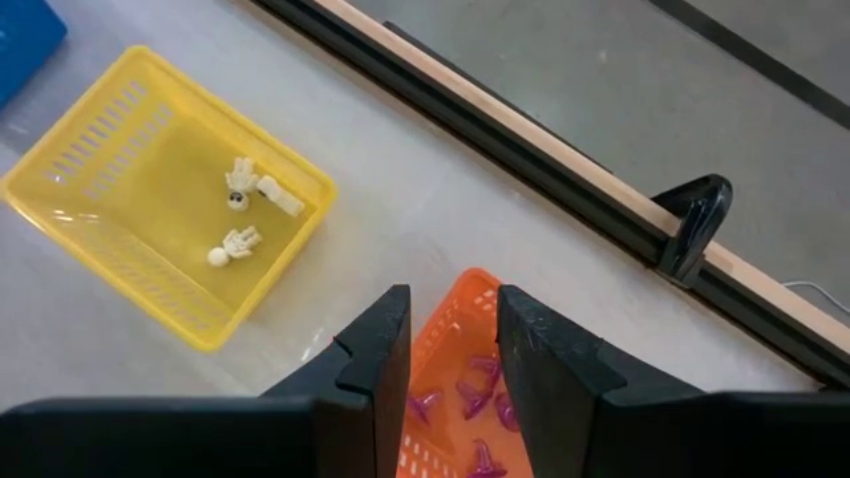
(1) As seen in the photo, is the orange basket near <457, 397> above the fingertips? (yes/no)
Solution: No.
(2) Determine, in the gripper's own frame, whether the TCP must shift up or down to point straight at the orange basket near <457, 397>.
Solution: To aim directly at the orange basket near <457, 397>, the end effector must shift, in its own frame, down.
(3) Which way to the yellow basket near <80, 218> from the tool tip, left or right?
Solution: Relative to my fingers, the yellow basket near <80, 218> is on my left.
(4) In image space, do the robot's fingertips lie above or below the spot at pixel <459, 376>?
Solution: The robot's fingertips appear above the spot at pixel <459, 376> in the frame.
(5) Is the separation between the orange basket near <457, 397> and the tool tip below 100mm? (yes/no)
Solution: no
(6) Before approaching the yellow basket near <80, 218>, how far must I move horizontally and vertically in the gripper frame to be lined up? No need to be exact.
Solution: The sideways and vertical offset from the gripper's axis to the yellow basket near <80, 218> is 217mm left and 24mm down.
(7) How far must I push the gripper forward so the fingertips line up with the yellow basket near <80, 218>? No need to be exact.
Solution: The gripper's remaining advance to be level with the yellow basket near <80, 218> is 148mm.
